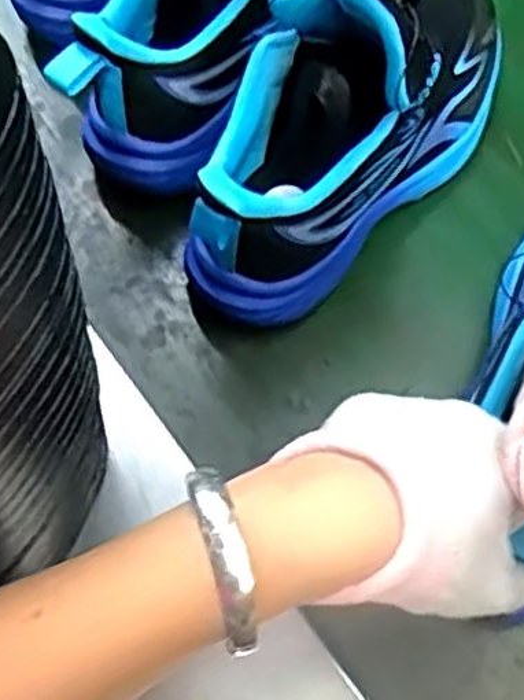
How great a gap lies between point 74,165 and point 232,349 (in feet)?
0.47

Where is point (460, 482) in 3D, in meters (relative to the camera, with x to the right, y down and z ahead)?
(0.067, 0.046, 0.306)

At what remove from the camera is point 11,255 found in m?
0.27

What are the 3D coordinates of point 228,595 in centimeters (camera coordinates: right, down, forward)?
(-1.1, 7.9, 28.5)

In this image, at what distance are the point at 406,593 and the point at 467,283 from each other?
248mm

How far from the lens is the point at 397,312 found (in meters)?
0.49

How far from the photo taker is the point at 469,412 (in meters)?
0.33

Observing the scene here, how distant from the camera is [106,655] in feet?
0.88

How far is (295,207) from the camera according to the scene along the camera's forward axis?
40.8 cm

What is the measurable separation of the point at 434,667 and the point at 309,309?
0.19m

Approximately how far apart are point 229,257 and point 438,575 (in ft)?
0.64

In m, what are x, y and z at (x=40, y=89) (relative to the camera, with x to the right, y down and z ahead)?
(-0.132, -0.153, 0.548)

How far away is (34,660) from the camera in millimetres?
262

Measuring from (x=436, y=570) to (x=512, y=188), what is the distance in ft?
0.93

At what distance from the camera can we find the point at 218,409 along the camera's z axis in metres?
0.48

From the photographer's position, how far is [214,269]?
43.9 cm

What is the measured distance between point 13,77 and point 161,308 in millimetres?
240

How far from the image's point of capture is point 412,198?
49.6 cm
